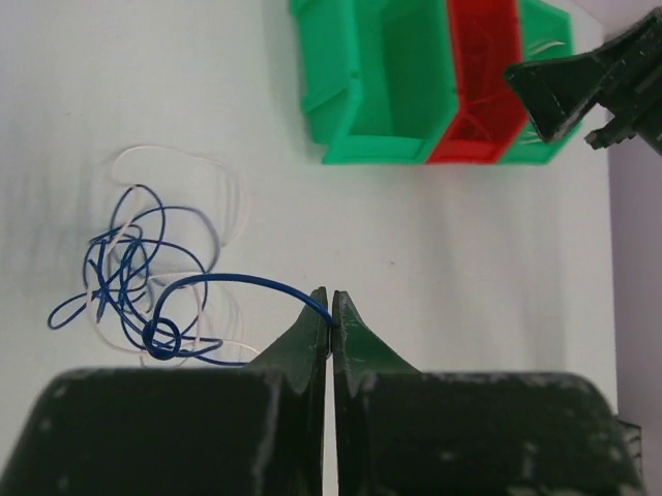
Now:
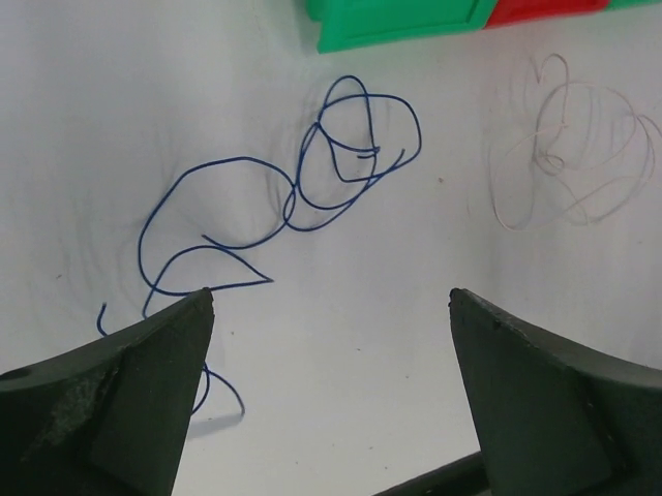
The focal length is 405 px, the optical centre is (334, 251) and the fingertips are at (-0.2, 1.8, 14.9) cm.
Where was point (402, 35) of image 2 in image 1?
[375, 161]
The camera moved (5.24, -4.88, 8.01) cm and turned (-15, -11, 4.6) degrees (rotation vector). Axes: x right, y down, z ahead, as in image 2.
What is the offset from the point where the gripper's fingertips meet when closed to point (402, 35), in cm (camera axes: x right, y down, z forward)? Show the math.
Same point in image 1: (375, 161)
Lens distortion: small
Corrected for the turn = (375, 161) rotated by (15, 11, -4.6) degrees = (452, 26)
Shift in x = 452 - 402 = 50 px
Pixels from centre = 452 - 334 = 118 px
Depth = (focal length * move right - pixels from centre * move ahead) / shift = (405 * 5.24 - 118 * 8.01) / 50 = (2122.2 - 945.18) / 50 = 1177.02 / 50 = 23.5 cm
Right of the camera = (x - centre x) * depth / focal length = (402 - 334) * 23.5 / 405 = 3.9 cm
Down from the camera = (y - centre y) * depth / focal length = (35 - 251) * 23.5 / 405 = -12.5 cm
Offset = (right, down, depth) - fingertips = (3.9, -12.5, 23.5) - (-0.2, 1.8, 14.9) = (4.1, -14.3, 8.6) cm
Between the fingers? no
